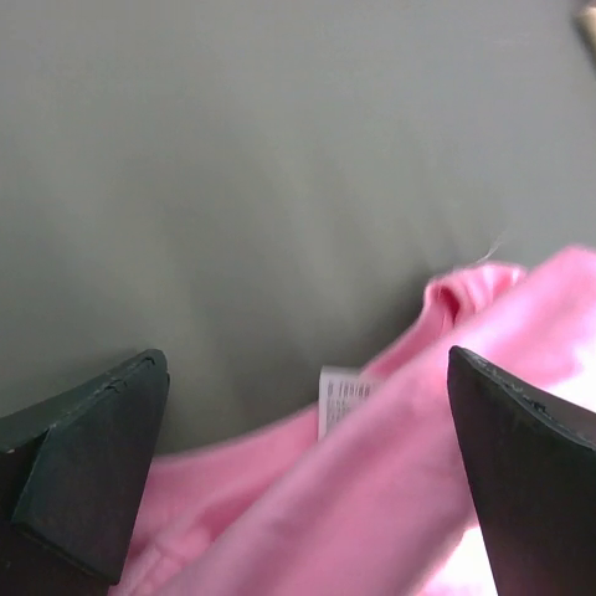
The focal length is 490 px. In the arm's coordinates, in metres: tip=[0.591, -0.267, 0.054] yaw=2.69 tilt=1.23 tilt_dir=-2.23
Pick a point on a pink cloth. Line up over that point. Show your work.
Pink cloth: at (273, 512)
Going straight down, the gripper lands at: (269, 371)
Error right in the picture: about -0.005 m
Error up in the picture: about -0.044 m
Picture right, in the arm's axes = (cos(yaw), sin(yaw)) = (cos(2.69), sin(2.69)) = (-0.900, 0.436)
Picture up, in the arm's axes = (-sin(yaw), cos(yaw)) = (-0.436, -0.900)
Move = error right * picture right + error up * picture up = -0.005 * (-0.900, 0.436) + (-0.044) * (-0.436, -0.900) = (0.024, 0.037) m
New position = tip + move = (0.591, -0.267) + (0.024, 0.037) = (0.615, -0.230) m
Length of the move = sqrt(0.024^2 + 0.037^2) = 0.044 m
Already lined up (within 0.02 m)? 0.044 >= 0.02, so no
